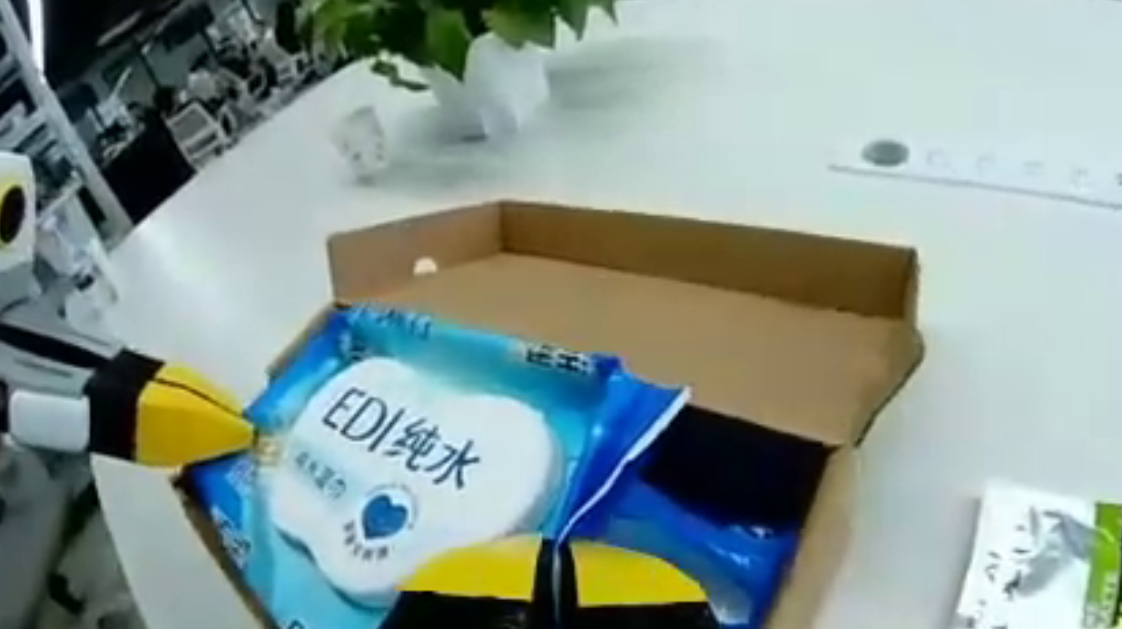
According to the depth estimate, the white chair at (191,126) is 390.1cm from the camera.
